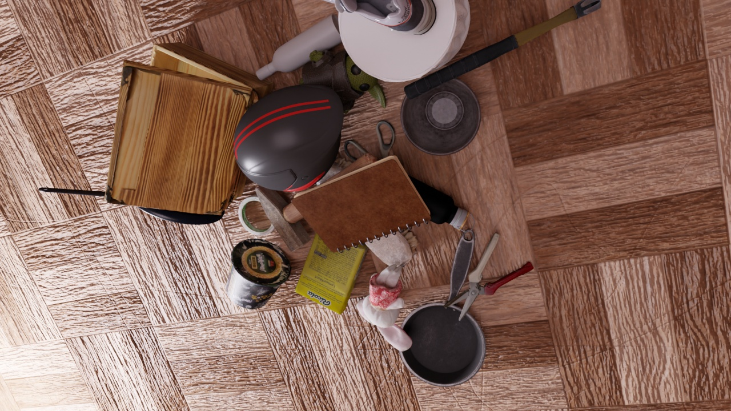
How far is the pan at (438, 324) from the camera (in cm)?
111.2
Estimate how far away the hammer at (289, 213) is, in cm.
105.3
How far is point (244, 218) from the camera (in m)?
1.177
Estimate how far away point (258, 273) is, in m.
1.127
